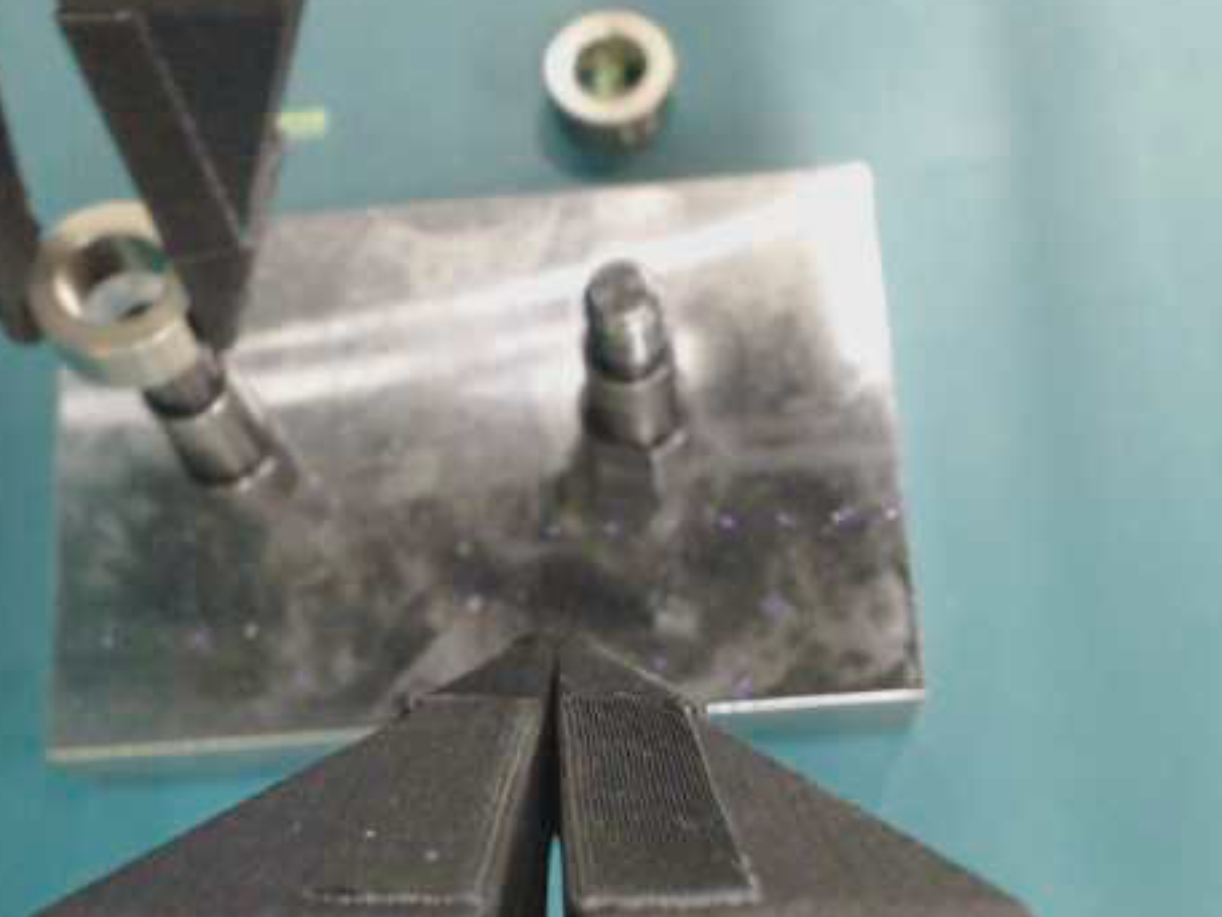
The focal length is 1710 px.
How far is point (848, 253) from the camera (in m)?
0.304
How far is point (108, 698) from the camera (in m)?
0.292
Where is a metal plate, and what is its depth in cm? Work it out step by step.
Position in the image: (786, 467)
Edge pixels: (55, 493), (895, 434)
Span in pixels = sqrt((895 - 55)^2 + (493 - 434)^2) = 842 px
Real span: about 14.8 cm
Depth = focal length * real span / span in pixels = 1710 * 14.8 / 842 = 30.1 cm
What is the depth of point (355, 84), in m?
0.346
